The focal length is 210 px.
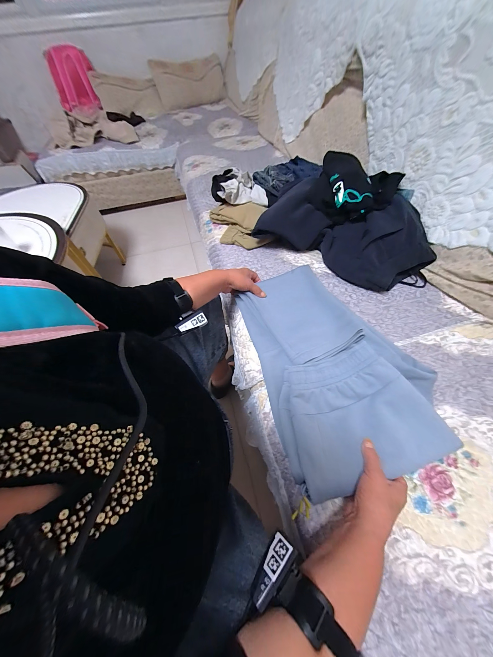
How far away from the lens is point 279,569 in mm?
249

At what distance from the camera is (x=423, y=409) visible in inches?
15.02

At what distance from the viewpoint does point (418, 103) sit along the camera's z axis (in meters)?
0.56

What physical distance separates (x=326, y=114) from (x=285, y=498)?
4.415ft

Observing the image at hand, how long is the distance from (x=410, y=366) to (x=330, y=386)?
0.17 m

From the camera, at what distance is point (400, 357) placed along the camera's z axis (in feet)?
1.48

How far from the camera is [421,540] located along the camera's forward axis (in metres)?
0.32

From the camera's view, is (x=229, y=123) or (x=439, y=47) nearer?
(x=439, y=47)

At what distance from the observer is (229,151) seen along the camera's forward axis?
3.953 feet

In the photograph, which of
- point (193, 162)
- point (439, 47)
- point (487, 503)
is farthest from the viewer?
point (193, 162)

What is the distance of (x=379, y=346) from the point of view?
474mm

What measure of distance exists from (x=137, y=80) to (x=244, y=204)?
166.5 cm

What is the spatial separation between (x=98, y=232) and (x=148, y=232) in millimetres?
520

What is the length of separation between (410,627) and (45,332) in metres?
0.54

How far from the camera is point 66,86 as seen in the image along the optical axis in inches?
57.05

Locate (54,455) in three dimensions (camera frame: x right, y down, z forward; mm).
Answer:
(-127, 84, 141)

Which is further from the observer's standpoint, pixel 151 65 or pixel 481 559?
pixel 151 65

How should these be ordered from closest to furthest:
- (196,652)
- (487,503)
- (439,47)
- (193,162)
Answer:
(196,652), (487,503), (439,47), (193,162)

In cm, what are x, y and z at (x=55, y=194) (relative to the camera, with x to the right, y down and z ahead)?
(-97.5, -68.2, 108.4)

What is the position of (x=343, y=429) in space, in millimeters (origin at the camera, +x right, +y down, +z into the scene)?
(177, 185, 388)

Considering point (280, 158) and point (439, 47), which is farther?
point (280, 158)

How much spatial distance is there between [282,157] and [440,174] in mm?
814

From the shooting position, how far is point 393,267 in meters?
0.58
